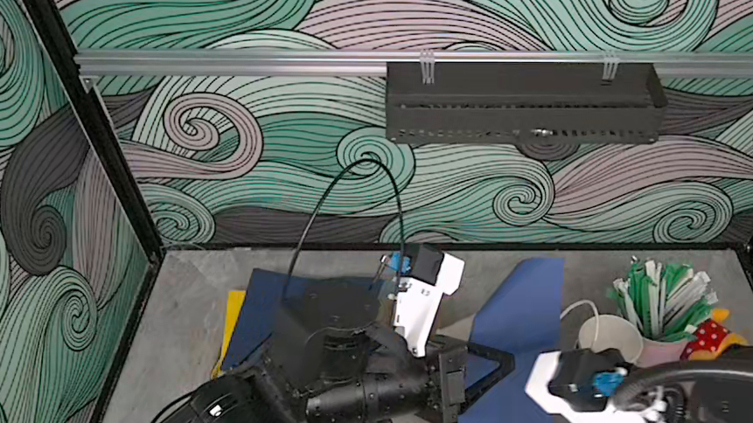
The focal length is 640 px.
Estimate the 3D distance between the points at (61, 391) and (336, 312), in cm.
74.8
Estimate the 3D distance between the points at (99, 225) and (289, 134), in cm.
36.3
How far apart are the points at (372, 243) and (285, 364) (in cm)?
84.4
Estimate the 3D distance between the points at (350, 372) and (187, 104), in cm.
76.8
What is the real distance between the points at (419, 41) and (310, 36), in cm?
16.4
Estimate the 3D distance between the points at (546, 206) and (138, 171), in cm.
75.8
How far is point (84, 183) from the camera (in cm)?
104.2
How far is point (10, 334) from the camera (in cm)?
85.8
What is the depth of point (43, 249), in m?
0.93
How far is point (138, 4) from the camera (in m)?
0.92
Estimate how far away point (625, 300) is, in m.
0.91
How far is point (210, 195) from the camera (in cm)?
118.0
